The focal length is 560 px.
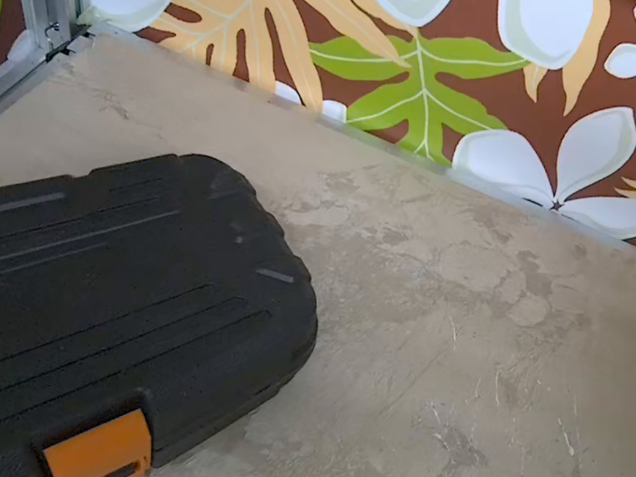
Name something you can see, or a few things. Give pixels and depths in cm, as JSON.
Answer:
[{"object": "orange latch", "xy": [100, 455], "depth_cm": 25.4}]

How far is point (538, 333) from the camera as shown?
15.93 inches

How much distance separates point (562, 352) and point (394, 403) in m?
0.148

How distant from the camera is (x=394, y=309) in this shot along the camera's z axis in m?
0.396

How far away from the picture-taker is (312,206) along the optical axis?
1.464 ft

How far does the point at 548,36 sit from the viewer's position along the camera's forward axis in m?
0.445

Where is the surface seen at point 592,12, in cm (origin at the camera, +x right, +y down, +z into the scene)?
(21.7, -16.7, 42.3)

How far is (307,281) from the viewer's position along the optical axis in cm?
31.5

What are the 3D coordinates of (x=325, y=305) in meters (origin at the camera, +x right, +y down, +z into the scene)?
(0.008, 0.043, 0.387)

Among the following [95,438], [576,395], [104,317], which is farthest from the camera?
[576,395]

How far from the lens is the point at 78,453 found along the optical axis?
24.7 cm

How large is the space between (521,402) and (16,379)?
0.924ft

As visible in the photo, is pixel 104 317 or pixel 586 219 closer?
pixel 104 317

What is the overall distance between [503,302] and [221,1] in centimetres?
33.6

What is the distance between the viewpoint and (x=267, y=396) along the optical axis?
0.312 metres

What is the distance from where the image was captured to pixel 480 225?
47.3 cm

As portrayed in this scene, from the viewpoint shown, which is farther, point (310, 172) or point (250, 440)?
point (310, 172)

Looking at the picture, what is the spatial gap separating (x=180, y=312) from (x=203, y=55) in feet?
1.106
